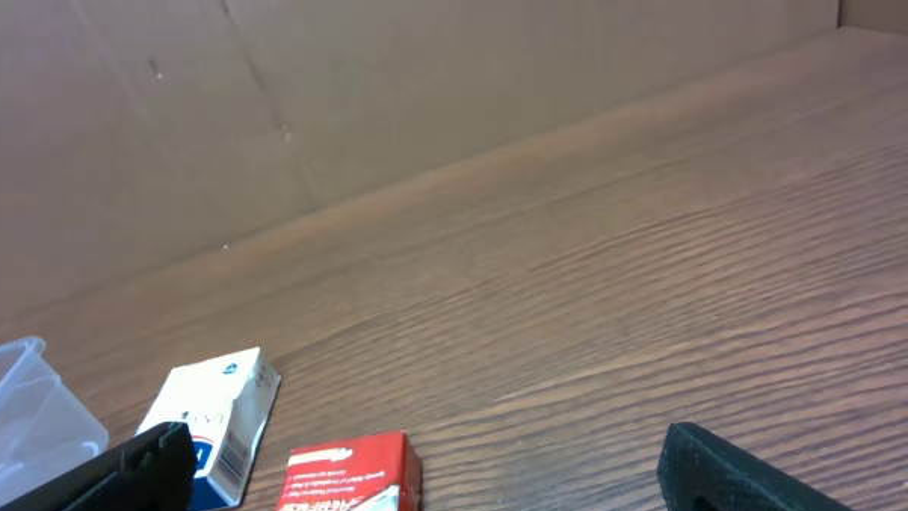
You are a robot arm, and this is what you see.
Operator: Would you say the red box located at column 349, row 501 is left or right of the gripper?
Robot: I'd say left.
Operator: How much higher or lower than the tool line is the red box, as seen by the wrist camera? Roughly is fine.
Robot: 13 cm down.
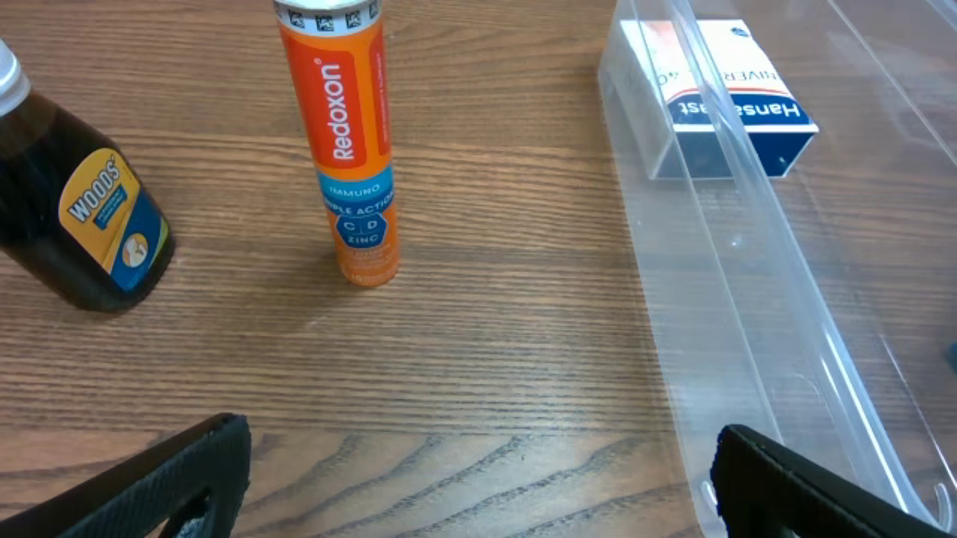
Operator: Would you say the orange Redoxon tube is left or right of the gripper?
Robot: I'd say left.
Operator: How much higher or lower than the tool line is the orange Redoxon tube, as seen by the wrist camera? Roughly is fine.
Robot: 7 cm up.
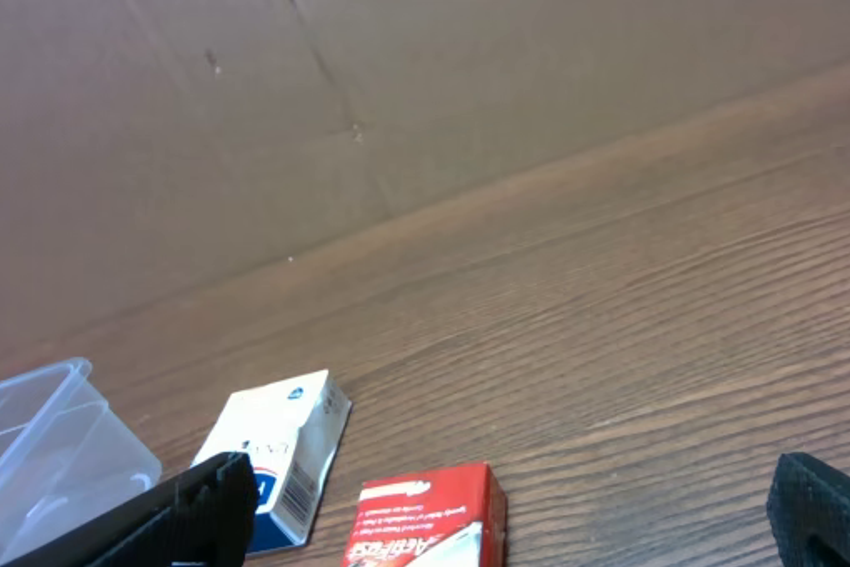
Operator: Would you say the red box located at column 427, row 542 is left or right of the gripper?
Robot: I'd say left.
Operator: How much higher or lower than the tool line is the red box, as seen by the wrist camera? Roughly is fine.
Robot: 13 cm down.
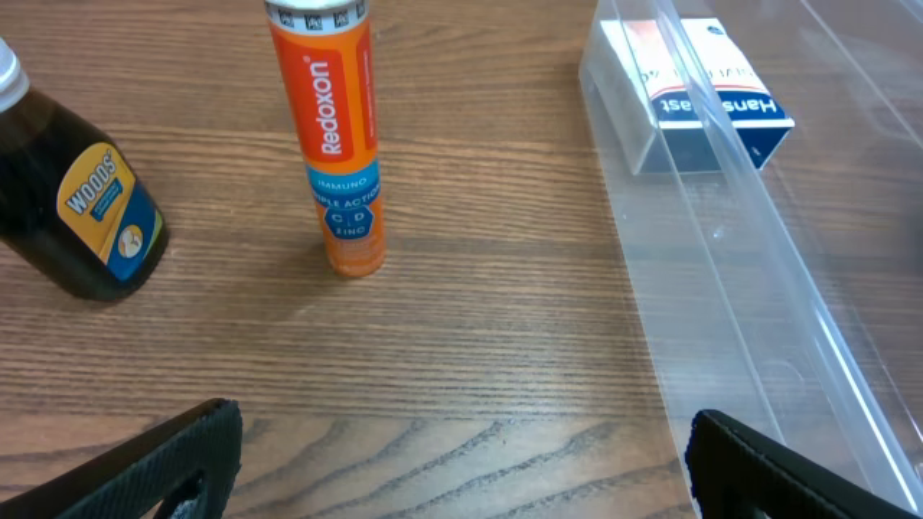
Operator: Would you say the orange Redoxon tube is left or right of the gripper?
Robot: I'd say left.
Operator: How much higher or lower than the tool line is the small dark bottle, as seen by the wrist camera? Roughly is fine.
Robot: 1 cm up.
